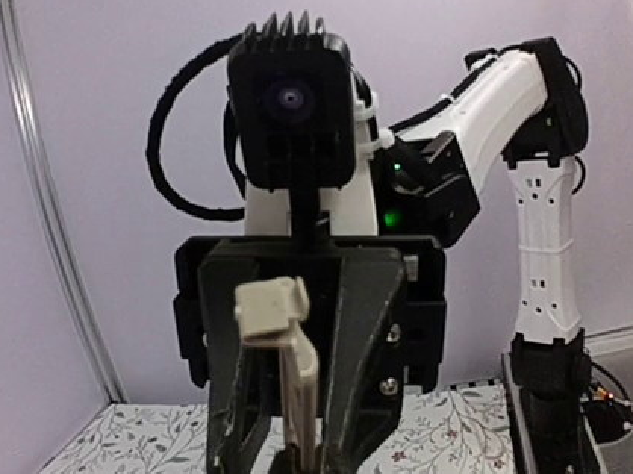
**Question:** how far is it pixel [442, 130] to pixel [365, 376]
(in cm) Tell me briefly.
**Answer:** Best guess: 23.1 cm.

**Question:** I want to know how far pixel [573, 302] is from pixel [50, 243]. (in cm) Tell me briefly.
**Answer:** Somewhere around 85.4 cm.

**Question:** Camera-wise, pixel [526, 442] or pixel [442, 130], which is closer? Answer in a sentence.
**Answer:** Pixel [442, 130] is nearer the lens.

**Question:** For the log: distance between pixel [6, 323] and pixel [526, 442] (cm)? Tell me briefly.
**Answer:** Roughly 78.7 cm.

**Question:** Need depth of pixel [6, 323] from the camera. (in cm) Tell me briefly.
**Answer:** Depth: 73.7 cm.

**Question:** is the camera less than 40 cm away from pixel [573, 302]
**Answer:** no

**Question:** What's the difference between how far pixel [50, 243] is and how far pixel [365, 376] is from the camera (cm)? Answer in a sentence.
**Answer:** It's 73.5 cm deeper.

